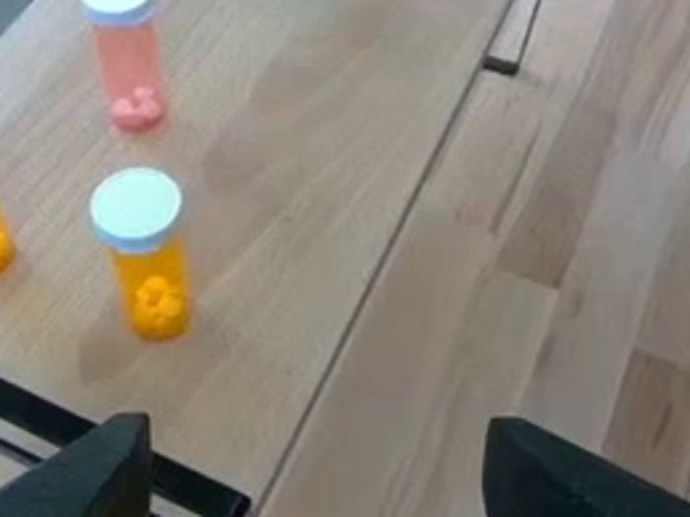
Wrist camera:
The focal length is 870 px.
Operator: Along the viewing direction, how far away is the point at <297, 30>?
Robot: ~386 millimetres.
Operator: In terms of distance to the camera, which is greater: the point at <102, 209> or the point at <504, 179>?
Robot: The point at <504, 179>.
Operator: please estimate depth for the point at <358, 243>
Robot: ~323 millimetres.
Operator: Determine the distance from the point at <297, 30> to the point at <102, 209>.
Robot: ~172 millimetres.
